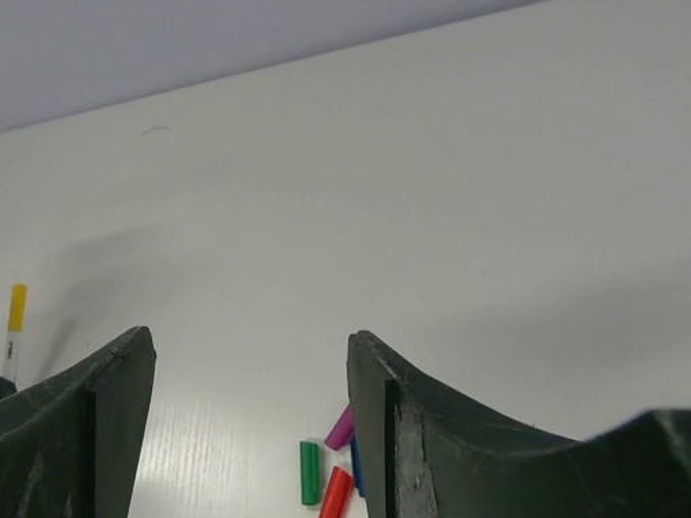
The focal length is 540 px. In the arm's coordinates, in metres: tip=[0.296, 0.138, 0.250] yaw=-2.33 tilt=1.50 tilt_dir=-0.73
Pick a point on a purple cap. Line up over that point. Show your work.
Purple cap: pixel (340, 433)
Spot straight below the gripper: (383, 511)
Gap right in the image ≈ -0.022 m
Gap up in the image ≈ 0.049 m
Image right, in the arm's axes = (cos(yaw), sin(yaw)) = (cos(-2.33), sin(-2.33)) = (-0.688, -0.725)
Image up, in the arm's axes = (-sin(yaw), cos(yaw)) = (0.725, -0.688)
Move = gap right · image right + gap up · image up = -0.022 · (-0.688, -0.725) + 0.049 · (0.725, -0.688) = (0.051, -0.018) m
Target = tip + move = (0.296, 0.138) + (0.051, -0.018) = (0.347, 0.120) m
Length of the move = √(0.051² + (-0.018)²) = 0.054 m
Lined up already (within 0.02 m)? 0.054 ≥ 0.02, so no
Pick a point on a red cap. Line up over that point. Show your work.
Red cap: pixel (337, 492)
Spot straight below the gripper: (383, 511)
Gap right in the image ≈ -0.027 m
Gap up in the image ≈ 0.011 m
Image right, in the arm's axes = (cos(yaw), sin(yaw)) = (cos(-2.33), sin(-2.33)) = (-0.688, -0.725)
Image up, in the arm's axes = (-sin(yaw), cos(yaw)) = (0.725, -0.688)
Move = gap right · image right + gap up · image up = -0.027 · (-0.688, -0.725) + 0.011 · (0.725, -0.688) = (0.027, 0.012) m
Target = tip + move = (0.296, 0.138) + (0.027, 0.012) = (0.323, 0.150) m
Length of the move = √(0.027² + 0.012²) = 0.030 m
Lined up already (within 0.02 m)? 0.030 ≥ 0.02, so no
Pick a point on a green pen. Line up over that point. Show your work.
Green pen: pixel (310, 451)
Spot straight below the gripper: (383, 511)
Gap right in the image ≈ -0.044 m
Gap up in the image ≈ 0.039 m
Image right, in the arm's axes = (cos(yaw), sin(yaw)) = (cos(-2.33), sin(-2.33)) = (-0.688, -0.725)
Image up, in the arm's axes = (-sin(yaw), cos(yaw)) = (0.725, -0.688)
Move = gap right · image right + gap up · image up = -0.044 · (-0.688, -0.725) + 0.039 · (0.725, -0.688) = (0.059, 0.005) m
Target = tip + move = (0.296, 0.138) + (0.059, 0.005) = (0.355, 0.143) m
Length of the move = √(0.059² + 0.005²) = 0.059 m
Lined up already (within 0.02 m)? 0.059 ≥ 0.02, so no
